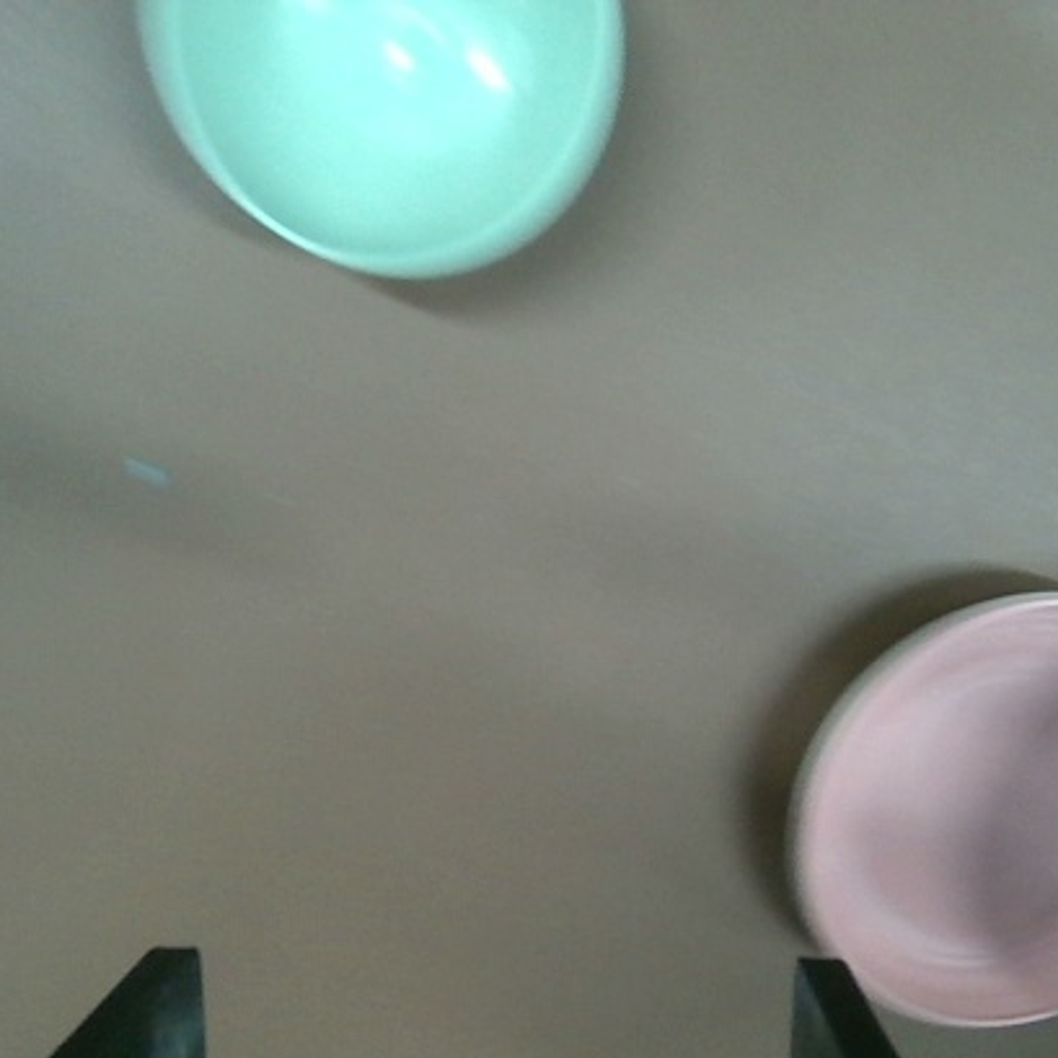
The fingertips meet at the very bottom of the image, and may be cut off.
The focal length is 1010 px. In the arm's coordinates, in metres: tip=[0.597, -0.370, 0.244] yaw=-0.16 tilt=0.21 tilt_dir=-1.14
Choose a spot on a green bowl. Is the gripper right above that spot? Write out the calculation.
Green bowl: at (402, 135)
Going straight down, the gripper lands at: (462, 629)
Error right in the picture ≈ -0.014 m
Error up in the picture ≈ 0.178 m
Picture right, in the arm's axes = (cos(yaw), sin(yaw)) = (cos(-0.16), sin(-0.16)) = (0.987, -0.159)
Picture up, in the arm's axes = (-sin(yaw), cos(yaw)) = (0.159, 0.987)
Move = error right × picture right + error up × picture up = -0.014 × (0.987, -0.159) + 0.178 × (0.159, 0.987) = (0.014, 0.178) m
New position = tip + move = (0.597, -0.370) + (0.014, 0.178) = (0.611, -0.192) m
Distance to move = √(0.014² + 0.178²) = 0.179 m
Lined up (within 0.02 m)? 0.179 ≥ 0.02, so no
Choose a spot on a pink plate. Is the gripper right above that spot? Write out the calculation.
Pink plate: at (1028, 790)
Going straight down, the gripper lands at: (462, 629)
Error right in the picture ≈ 0.242 m
Error up in the picture ≈ -0.080 m
Picture right, in the arm's axes = (cos(yaw), sin(yaw)) = (cos(-0.16), sin(-0.16)) = (0.987, -0.159)
Picture up, in the arm's axes = (-sin(yaw), cos(yaw)) = (0.159, 0.987)
Move = error right × picture right + error up × picture up = 0.242 × (0.987, -0.159) + (-0.080) × (0.159, 0.987) = (0.226, -0.117) m
New position = tip + move = (0.597, -0.370) + (0.226, -0.117) = (0.823, -0.487) m
Distance to move = √(0.226² + (-0.117)²) = 0.254 m
Lined up (within 0.02 m)? 0.254 ≥ 0.02, so no
